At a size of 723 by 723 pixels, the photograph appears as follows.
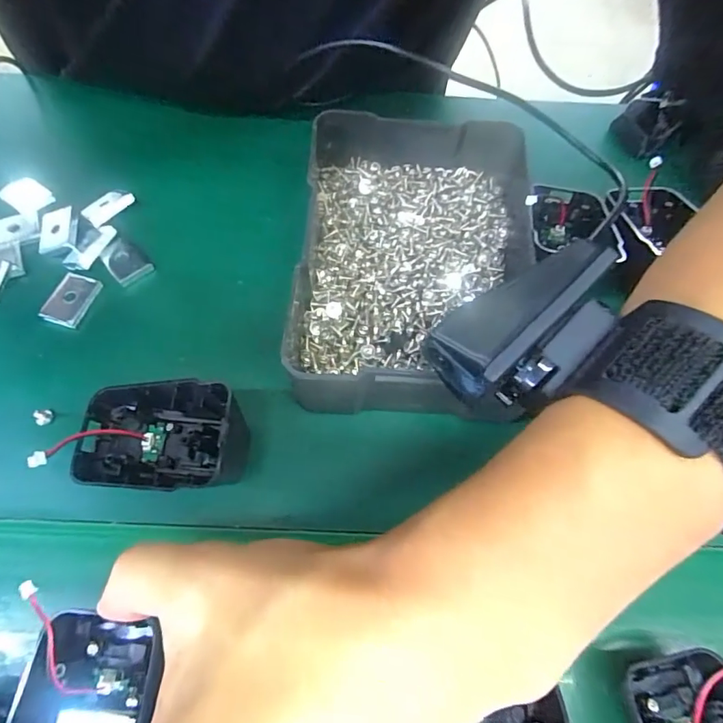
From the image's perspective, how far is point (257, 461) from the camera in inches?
8.61

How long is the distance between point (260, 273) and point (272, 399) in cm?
7.7

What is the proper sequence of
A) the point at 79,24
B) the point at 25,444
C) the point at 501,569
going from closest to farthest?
the point at 501,569, the point at 25,444, the point at 79,24

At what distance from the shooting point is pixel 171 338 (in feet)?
0.804

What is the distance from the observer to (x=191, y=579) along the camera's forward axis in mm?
132

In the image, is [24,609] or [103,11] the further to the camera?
[103,11]

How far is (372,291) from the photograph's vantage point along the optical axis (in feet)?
0.815

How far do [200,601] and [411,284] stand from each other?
7.04 inches

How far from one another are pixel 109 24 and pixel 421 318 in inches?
8.85

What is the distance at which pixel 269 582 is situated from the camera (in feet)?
0.407

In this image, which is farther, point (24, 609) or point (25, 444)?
point (25, 444)

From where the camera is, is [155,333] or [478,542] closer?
[478,542]

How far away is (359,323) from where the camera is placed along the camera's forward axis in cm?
23.9

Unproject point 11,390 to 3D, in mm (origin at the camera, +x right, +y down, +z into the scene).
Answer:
(-171, 14, 227)

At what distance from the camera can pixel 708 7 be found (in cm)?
15.9

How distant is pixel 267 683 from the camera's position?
107 millimetres

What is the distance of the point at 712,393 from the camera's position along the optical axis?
111mm

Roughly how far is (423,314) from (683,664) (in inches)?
7.26

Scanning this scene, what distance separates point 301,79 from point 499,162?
12.7 centimetres

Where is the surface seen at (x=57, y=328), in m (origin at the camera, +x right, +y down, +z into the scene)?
(-0.160, -0.017, 0.244)

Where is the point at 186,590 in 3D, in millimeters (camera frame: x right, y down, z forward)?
(-49, 65, 131)

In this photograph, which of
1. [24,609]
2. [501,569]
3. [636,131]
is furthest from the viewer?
[636,131]
